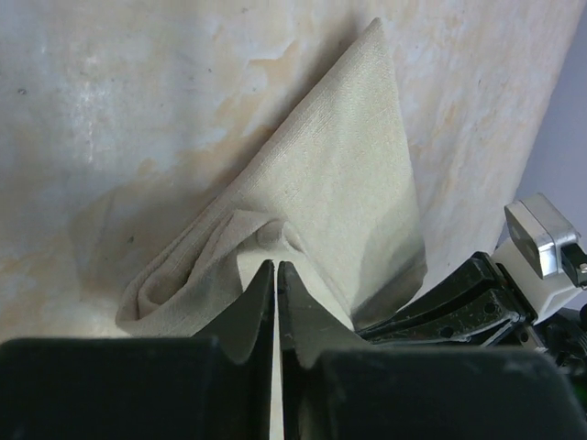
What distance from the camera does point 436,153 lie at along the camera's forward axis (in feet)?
1.095

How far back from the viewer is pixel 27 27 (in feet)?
0.302

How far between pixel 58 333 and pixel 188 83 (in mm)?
93

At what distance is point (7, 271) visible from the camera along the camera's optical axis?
10.7 centimetres

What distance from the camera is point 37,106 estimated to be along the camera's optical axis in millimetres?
99

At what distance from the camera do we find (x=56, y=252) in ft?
0.382

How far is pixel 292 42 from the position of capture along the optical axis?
0.532 ft

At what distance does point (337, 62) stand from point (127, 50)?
0.332 feet

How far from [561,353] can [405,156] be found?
0.610ft

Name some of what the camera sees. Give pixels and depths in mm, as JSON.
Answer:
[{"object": "cloth", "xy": [340, 183], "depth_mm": 216}]

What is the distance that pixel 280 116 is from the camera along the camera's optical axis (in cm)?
17.2

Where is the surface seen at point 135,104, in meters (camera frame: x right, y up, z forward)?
(-0.049, 0.035, 0.120)

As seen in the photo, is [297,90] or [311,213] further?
[311,213]

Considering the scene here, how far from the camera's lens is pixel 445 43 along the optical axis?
0.899ft

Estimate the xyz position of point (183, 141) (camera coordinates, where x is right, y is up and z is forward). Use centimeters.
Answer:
(-3.9, 2.8, 13.8)

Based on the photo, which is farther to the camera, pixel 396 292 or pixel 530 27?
pixel 530 27

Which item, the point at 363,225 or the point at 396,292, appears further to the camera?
the point at 396,292

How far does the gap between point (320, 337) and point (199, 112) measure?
9.4 cm
